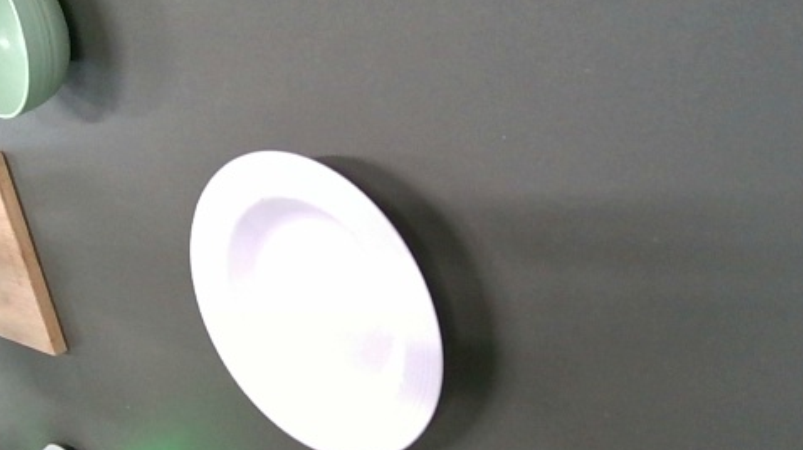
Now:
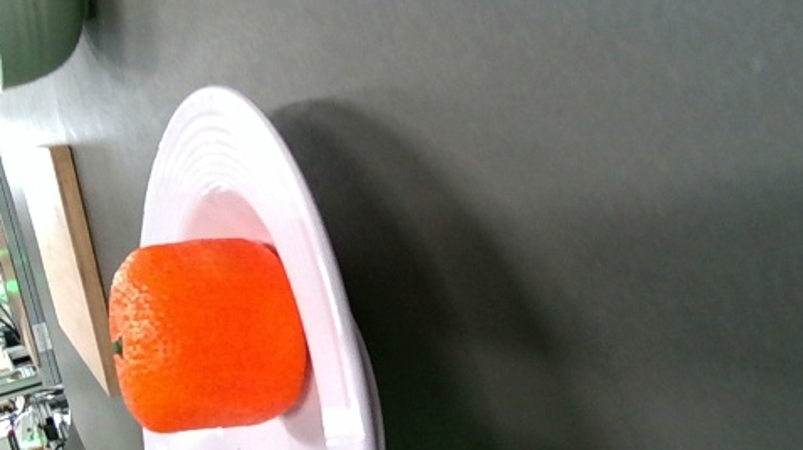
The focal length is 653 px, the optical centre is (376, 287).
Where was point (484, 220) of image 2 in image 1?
[412, 179]
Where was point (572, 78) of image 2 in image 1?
[445, 129]
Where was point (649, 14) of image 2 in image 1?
[469, 112]
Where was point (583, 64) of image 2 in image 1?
[449, 125]
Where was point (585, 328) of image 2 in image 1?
[455, 213]
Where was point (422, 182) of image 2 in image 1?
[381, 165]
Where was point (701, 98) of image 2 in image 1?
[486, 137]
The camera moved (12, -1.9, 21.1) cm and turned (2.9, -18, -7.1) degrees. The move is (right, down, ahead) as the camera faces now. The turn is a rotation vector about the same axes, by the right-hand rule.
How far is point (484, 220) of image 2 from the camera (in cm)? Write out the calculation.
Match in image 1: (412, 179)
Lens distortion: small
With the camera's turn undone = (412, 179) rotated by (-2.9, 18, 7.1) degrees = (640, 225)
Shift in x = 640 - 484 = 156 px
Pixels from centre = 640 - 376 = 264 px
Depth = (focal length * move right - pixels from centre * move ahead) / shift = (653 * 12 - 264 * 21.1) / 156 = (7836 - 5570.4) / 156 = 2265.6 / 156 = 14.5 cm
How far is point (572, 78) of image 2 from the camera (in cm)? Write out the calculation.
Match in image 1: (445, 129)
Lens distortion: small
With the camera's turn undone = (445, 129) rotated by (-2.9, 18, 7.1) degrees = (684, 175)
Shift in x = 684 - 572 = 112 px
Pixels from centre = 684 - 376 = 308 px
Depth = (focal length * move right - pixels from centre * move ahead) / shift = (653 * 12 - 308 * 21.1) / 112 = (7836 - 6498.8) / 112 = 1337.2 / 112 = 11.9 cm
